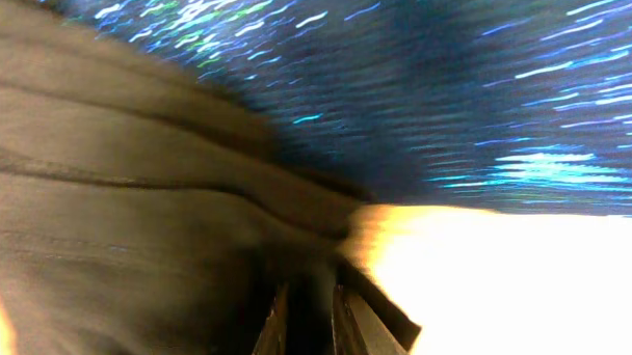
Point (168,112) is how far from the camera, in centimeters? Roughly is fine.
Looks like 9 cm.

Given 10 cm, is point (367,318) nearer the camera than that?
yep

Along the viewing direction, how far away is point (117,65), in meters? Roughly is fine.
Roughly 0.09 m from the viewpoint.

